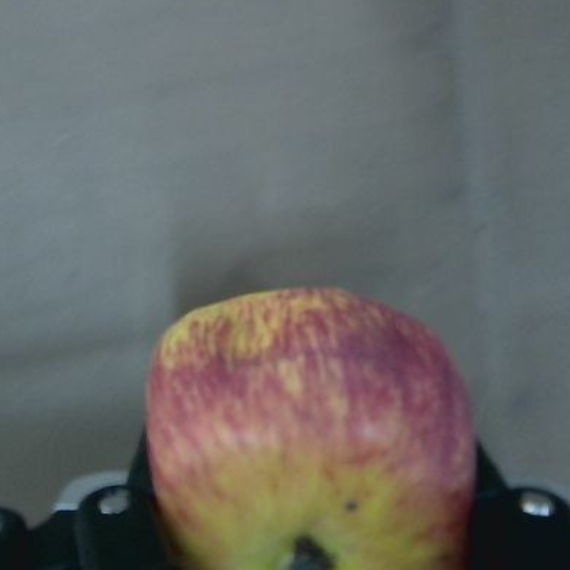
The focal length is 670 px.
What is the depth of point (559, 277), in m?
0.185
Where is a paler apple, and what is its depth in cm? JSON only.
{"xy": [312, 438], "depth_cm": 11.0}
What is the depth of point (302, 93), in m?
0.180
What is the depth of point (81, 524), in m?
0.107
